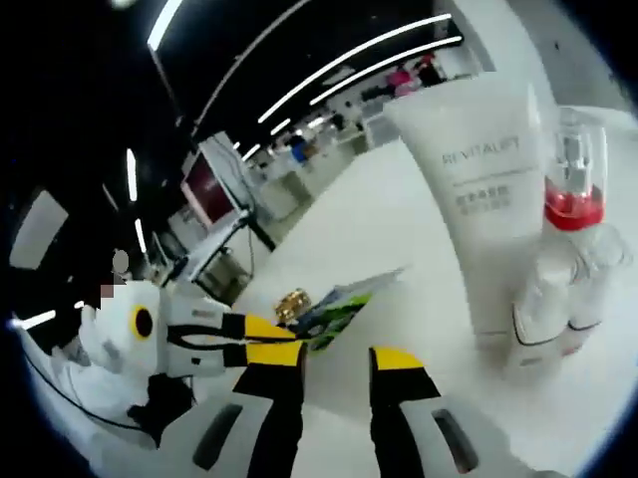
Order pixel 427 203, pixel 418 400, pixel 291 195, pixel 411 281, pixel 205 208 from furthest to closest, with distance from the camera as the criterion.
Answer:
1. pixel 291 195
2. pixel 205 208
3. pixel 427 203
4. pixel 411 281
5. pixel 418 400

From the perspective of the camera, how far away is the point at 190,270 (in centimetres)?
50.6

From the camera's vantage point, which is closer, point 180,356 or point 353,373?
point 180,356

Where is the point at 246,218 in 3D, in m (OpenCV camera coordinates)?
(-0.254, -0.090, 0.590)

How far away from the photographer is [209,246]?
0.570 meters

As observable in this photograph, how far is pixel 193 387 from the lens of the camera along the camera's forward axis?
288 mm

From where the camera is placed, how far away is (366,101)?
138.74 inches

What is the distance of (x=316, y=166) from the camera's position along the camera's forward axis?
259.1cm

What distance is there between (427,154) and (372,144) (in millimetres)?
1669

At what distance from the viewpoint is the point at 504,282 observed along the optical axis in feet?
0.246

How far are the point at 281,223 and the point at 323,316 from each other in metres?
3.534

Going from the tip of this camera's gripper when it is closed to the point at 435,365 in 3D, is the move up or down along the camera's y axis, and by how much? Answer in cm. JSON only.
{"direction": "down", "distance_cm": 4.5}

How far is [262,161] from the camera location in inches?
174.31

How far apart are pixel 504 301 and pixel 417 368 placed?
2.29 inches

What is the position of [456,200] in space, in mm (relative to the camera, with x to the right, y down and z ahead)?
(48, -19, 70)

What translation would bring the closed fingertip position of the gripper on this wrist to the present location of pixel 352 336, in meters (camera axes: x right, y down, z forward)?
(0.012, 0.043, 0.096)

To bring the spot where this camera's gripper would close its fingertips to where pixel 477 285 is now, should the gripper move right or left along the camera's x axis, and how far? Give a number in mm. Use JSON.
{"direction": "right", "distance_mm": 65}

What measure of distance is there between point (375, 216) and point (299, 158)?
8.705ft

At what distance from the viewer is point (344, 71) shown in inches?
125.24

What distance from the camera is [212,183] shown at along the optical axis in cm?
54.1

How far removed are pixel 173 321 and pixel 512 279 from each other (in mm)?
246

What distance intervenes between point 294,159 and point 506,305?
3.048 meters

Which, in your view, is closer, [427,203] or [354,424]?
[354,424]

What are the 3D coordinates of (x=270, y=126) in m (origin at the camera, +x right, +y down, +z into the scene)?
(-1.413, -2.806, 4.135)

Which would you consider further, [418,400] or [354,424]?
[354,424]

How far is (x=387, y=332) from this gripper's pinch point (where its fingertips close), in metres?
0.093

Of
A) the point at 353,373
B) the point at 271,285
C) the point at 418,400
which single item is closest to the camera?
the point at 418,400
